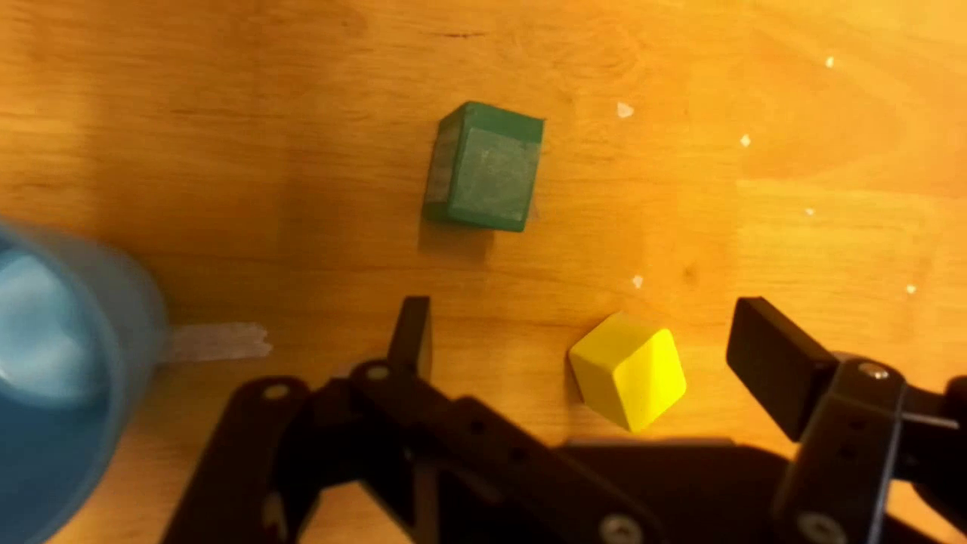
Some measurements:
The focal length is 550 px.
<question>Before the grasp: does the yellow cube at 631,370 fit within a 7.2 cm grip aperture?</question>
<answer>Yes.</answer>
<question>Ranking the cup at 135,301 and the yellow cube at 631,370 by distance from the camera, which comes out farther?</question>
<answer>The yellow cube sits farther back.</answer>
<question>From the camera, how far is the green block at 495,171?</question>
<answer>The green block at 495,171 sits about 19.1 cm away.</answer>
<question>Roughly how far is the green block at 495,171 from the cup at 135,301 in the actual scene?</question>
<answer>12.0 cm</answer>
